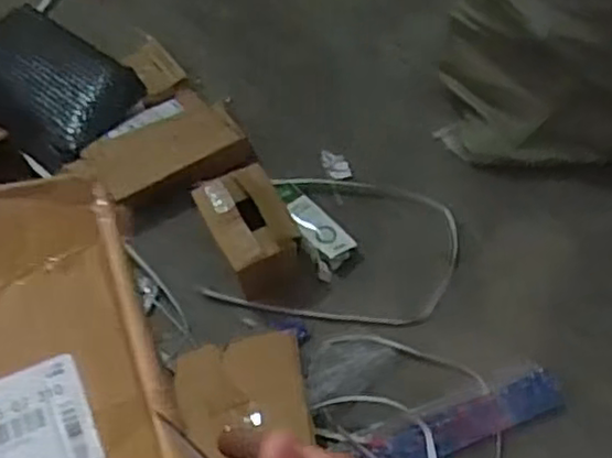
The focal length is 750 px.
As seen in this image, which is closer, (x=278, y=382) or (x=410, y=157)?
(x=278, y=382)

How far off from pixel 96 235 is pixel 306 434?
1.496 feet

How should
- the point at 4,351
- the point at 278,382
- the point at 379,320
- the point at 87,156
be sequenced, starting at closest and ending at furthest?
the point at 4,351, the point at 278,382, the point at 379,320, the point at 87,156

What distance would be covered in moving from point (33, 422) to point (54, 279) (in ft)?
0.253

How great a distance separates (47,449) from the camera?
378mm

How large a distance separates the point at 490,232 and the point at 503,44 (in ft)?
0.848

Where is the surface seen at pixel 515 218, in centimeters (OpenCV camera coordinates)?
(29.2, -1.5, 103.1)

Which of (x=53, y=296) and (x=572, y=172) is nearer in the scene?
(x=53, y=296)

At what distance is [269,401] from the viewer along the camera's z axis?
0.836 m

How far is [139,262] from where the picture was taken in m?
0.987

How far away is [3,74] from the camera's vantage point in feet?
3.876

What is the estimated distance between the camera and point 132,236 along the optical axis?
1.009m

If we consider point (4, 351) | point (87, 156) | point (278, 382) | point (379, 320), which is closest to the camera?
point (4, 351)

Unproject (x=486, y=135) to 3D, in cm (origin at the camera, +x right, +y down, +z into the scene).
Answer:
(25.8, -13.3, 105.6)

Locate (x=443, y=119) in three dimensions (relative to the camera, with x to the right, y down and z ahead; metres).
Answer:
(0.203, -0.162, 1.095)

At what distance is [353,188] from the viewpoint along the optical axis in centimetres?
104.1

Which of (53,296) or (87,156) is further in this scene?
(87,156)

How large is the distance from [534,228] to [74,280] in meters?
0.753

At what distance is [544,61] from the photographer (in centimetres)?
99.2

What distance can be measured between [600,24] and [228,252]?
0.549 m

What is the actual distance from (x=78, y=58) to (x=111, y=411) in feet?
2.958

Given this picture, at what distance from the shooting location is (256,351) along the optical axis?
88.9cm

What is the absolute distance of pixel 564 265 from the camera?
99.6 centimetres
